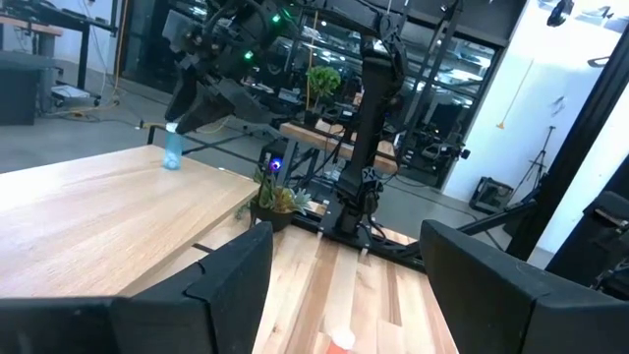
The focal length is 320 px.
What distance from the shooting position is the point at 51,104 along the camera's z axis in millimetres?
3083

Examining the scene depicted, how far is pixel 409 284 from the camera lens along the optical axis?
2.150 feet

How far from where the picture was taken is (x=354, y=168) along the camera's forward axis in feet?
2.29

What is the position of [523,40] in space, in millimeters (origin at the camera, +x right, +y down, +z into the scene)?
(2552, -1733, 3911)

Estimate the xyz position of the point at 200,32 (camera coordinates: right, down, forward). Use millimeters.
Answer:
(-136, -171, 367)

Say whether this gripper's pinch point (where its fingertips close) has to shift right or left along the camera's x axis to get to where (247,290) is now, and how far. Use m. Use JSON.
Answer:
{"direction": "left", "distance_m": 0.028}

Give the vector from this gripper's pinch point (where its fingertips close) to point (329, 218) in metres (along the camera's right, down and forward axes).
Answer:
(0.019, 0.072, 0.654)

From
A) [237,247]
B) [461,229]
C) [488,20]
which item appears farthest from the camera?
[488,20]

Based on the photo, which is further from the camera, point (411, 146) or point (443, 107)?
point (443, 107)

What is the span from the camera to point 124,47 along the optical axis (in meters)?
4.13

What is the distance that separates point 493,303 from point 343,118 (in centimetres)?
222.3

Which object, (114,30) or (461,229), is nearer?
(461,229)

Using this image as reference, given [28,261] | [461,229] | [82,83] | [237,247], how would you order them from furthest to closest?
[82,83]
[461,229]
[28,261]
[237,247]

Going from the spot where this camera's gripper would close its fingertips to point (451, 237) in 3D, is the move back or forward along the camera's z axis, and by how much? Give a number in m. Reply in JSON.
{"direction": "back", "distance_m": 0.020}

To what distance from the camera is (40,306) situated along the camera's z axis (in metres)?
0.04

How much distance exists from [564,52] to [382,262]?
4595 millimetres

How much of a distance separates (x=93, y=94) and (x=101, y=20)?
32.21 inches

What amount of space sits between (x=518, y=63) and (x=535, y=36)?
1.119ft

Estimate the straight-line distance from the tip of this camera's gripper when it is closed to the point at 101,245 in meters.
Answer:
0.24

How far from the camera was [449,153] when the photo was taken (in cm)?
224.9

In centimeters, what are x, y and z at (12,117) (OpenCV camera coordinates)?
(-247.0, -50.9, 255.1)

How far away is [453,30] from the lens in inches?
157.71

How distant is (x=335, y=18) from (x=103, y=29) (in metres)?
4.20

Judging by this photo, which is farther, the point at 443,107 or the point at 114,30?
the point at 443,107

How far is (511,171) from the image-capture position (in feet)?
14.11

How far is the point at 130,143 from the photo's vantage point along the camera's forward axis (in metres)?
2.96

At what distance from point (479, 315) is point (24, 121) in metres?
3.62
